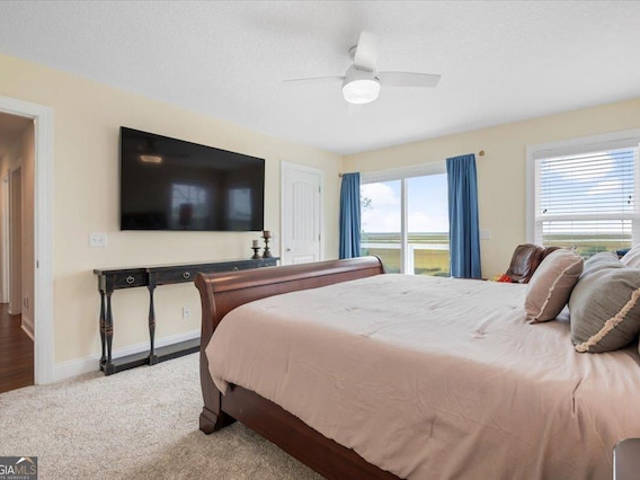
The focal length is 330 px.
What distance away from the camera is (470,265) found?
4198mm

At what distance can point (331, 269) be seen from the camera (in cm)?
267

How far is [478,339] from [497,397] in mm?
319

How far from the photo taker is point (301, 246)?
16.5 ft

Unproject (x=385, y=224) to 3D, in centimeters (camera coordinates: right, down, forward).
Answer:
(109, -25, 533)

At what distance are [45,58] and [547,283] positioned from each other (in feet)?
12.2

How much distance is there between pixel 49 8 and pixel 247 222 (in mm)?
2546

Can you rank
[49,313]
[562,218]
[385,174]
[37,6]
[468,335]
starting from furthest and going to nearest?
1. [385,174]
2. [562,218]
3. [49,313]
4. [37,6]
5. [468,335]

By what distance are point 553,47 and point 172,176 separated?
3457mm

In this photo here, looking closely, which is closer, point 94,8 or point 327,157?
point 94,8

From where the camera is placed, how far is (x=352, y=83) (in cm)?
222

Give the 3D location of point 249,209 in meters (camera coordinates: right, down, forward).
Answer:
(-0.89, -0.39, 4.18)

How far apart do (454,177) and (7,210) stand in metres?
6.88

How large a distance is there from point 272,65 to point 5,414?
3.08 meters

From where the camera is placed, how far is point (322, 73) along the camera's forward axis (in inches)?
110

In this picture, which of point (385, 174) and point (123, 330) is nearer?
point (123, 330)

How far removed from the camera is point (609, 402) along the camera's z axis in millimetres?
802

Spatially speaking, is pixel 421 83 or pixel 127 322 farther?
pixel 127 322

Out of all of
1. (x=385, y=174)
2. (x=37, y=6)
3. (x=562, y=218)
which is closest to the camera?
(x=37, y=6)

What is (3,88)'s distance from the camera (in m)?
2.53

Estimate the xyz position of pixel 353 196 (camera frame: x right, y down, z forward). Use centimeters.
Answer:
(57, -73, 548)

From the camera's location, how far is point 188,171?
3525 mm

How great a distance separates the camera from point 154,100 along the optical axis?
3370mm
